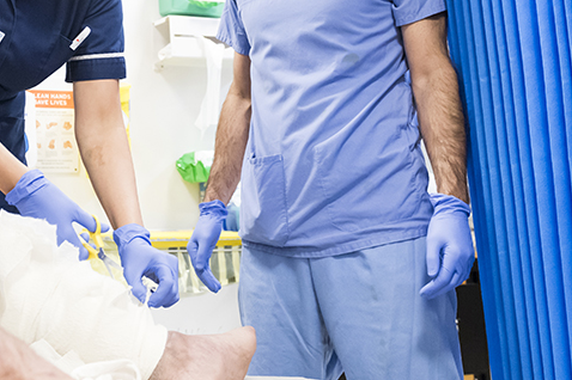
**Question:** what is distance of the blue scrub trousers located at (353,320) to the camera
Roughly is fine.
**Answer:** 2.0 m

